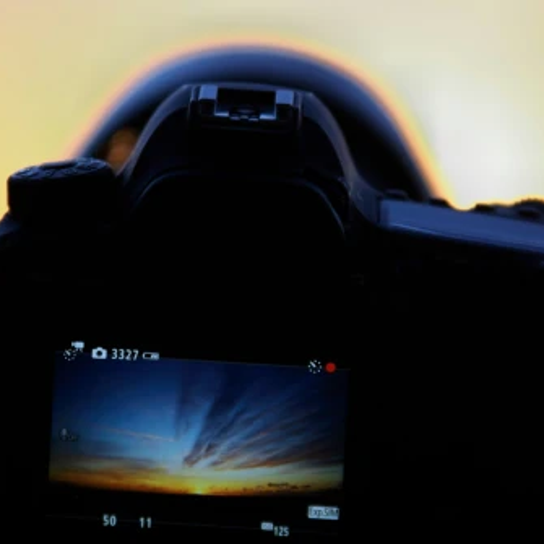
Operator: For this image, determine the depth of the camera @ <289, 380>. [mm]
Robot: 384
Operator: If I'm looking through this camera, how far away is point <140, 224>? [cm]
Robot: 38.3
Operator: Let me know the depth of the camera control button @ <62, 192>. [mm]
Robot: 387
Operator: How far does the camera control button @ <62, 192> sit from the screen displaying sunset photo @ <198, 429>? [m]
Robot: 0.059
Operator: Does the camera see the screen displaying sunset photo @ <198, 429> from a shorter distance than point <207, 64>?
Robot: Yep
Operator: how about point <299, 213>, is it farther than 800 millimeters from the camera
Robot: Nope
